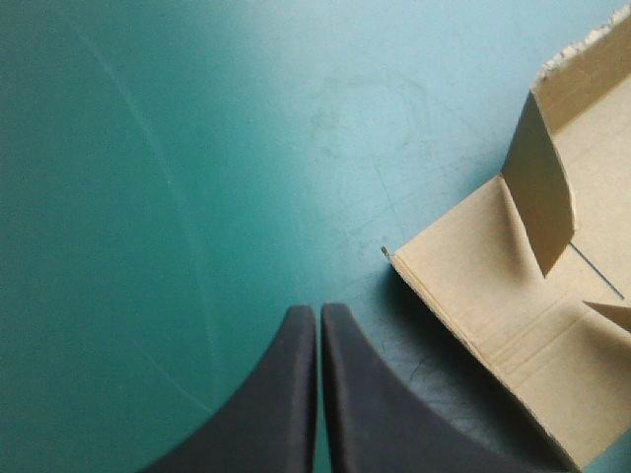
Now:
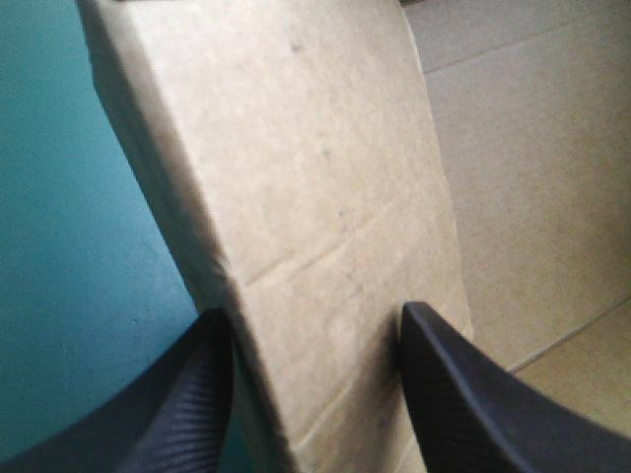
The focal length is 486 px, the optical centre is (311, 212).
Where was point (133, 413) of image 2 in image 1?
on the gripper
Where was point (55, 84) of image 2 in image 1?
out of view
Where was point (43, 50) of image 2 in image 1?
out of view
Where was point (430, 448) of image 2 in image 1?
on the gripper
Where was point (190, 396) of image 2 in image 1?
on the gripper
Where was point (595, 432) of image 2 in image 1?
on the gripper
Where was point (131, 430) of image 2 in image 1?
on the gripper
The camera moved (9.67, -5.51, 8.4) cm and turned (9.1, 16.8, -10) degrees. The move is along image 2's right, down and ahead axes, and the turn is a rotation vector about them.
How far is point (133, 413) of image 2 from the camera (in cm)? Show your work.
Same point in image 1: it moves with the camera, so can't triangulate
Estimated depth ≈ 7.4 cm
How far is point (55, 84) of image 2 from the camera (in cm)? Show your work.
Same point in image 1: out of view, so can't triangulate
Estimated depth ≈ 35.0 cm
